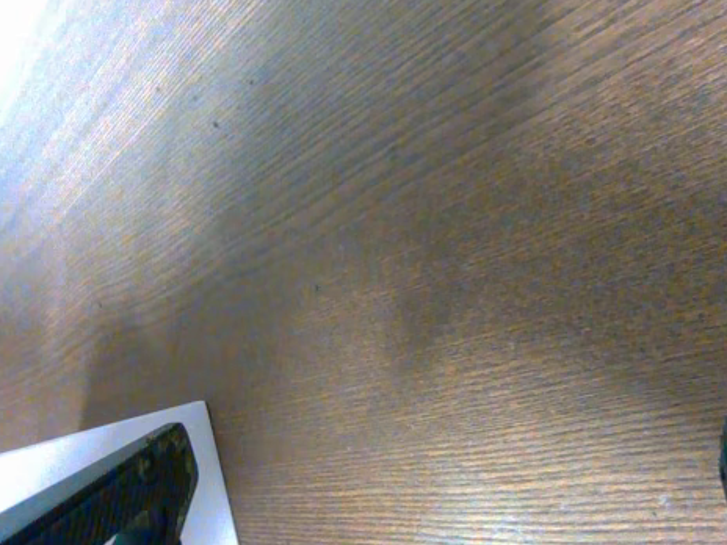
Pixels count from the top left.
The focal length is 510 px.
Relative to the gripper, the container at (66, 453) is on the left.
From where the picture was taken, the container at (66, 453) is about 0.206 meters away.
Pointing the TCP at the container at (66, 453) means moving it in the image down.
